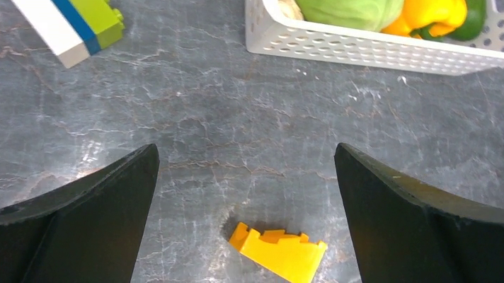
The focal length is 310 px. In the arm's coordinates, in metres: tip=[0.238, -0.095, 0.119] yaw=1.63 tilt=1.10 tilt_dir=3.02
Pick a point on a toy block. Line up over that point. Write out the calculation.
Toy block: at (279, 250)
Where the gripper would land: (201, 160)
Gap right in the picture ~ 0.055 m
Gap up in the picture ~ -0.067 m
Picture right, in the arm's axes = (cos(yaw), sin(yaw)) = (cos(1.63), sin(1.63)) = (-0.059, 0.998)
Picture up, in the arm's axes = (-sin(yaw), cos(yaw)) = (-0.998, -0.059)
Move = gap right * picture right + gap up * picture up = 0.055 * (-0.059, 0.998) + (-0.067) * (-0.998, -0.059) = (0.064, 0.059) m
Target = tip + move = (0.238, -0.095) + (0.064, 0.059) = (0.302, -0.036) m
Distance to move = sqrt(0.064**2 + 0.059**2) = 0.087 m
Lined up before the move (within 0.02 m)? 0.087 >= 0.02, so no
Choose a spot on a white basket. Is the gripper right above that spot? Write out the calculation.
White basket: at (279, 35)
Where the gripper would land: (201, 160)
Gap right in the picture ~ 0.045 m
Gap up in the picture ~ 0.090 m
Picture right, in the arm's axes = (cos(yaw), sin(yaw)) = (cos(1.63), sin(1.63)) = (-0.059, 0.998)
Picture up, in the arm's axes = (-sin(yaw), cos(yaw)) = (-0.998, -0.059)
Move = gap right * picture right + gap up * picture up = 0.045 * (-0.059, 0.998) + 0.090 * (-0.998, -0.059) = (-0.092, 0.040) m
Target = tip + move = (0.238, -0.095) + (-0.092, 0.040) = (0.146, -0.055) m
Distance to move = sqrt((-0.092)**2 + 0.040**2) = 0.100 m
Lined up (within 0.02 m)? 0.100 >= 0.02, so no
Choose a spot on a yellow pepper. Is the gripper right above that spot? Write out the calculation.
Yellow pepper: at (434, 10)
Where the gripper would land: (201, 160)
Gap right in the picture ~ 0.186 m
Gap up in the picture ~ 0.128 m
Picture right, in the arm's axes = (cos(yaw), sin(yaw)) = (cos(1.63), sin(1.63)) = (-0.059, 0.998)
Picture up, in the arm's axes = (-sin(yaw), cos(yaw)) = (-0.998, -0.059)
Move = gap right * picture right + gap up * picture up = 0.186 * (-0.059, 0.998) + 0.128 * (-0.998, -0.059) = (-0.139, 0.178) m
Target = tip + move = (0.238, -0.095) + (-0.139, 0.178) = (0.099, 0.083) m
Distance to move = sqrt((-0.139)**2 + 0.178**2) = 0.226 m
Lined up (within 0.02 m)? 0.226 >= 0.02, so no
